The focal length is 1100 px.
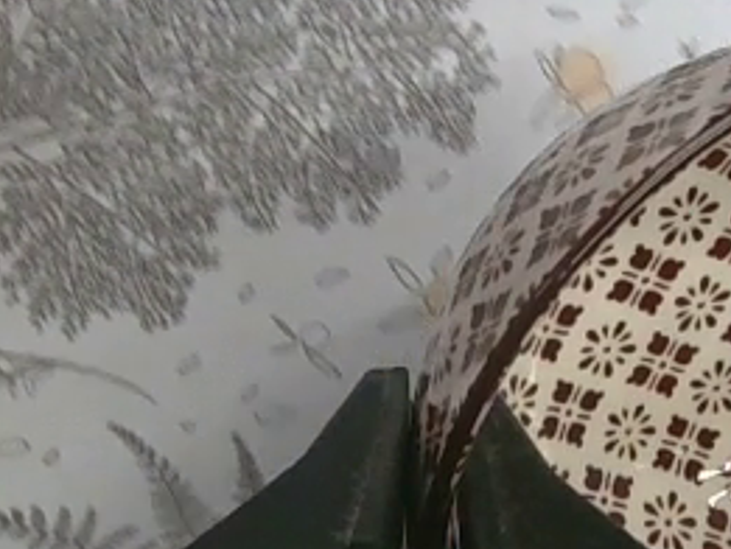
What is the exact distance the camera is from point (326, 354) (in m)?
0.258

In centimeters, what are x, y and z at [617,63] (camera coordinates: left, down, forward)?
(-5.9, -4.9, 25.1)

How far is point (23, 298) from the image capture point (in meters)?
0.244

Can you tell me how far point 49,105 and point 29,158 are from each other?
0.012m

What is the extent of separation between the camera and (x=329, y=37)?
239 millimetres

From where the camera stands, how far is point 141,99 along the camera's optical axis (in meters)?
0.236

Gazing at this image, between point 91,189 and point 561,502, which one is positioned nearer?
point 561,502

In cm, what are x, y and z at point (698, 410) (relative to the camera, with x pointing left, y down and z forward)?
(-5.6, 2.3, 18.1)

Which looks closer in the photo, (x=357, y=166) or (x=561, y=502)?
(x=561, y=502)

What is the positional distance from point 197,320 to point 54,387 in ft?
0.114

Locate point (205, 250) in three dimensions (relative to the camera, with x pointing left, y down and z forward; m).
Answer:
(0.035, -0.005, 0.247)

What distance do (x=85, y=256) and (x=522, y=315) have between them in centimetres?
15.5

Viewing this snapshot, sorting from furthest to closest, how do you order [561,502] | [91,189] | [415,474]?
[91,189] → [415,474] → [561,502]

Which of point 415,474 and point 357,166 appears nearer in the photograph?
point 415,474

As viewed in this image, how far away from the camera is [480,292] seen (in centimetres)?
12.2

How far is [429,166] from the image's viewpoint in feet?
0.821

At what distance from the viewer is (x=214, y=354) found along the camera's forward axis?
254 mm

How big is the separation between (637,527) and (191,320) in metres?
0.115

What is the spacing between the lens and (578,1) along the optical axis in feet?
0.805

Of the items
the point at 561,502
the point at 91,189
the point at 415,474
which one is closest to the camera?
the point at 561,502

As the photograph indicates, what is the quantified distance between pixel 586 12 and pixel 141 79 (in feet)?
0.327

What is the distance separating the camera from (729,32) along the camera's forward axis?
0.253 m

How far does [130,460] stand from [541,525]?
0.181 metres
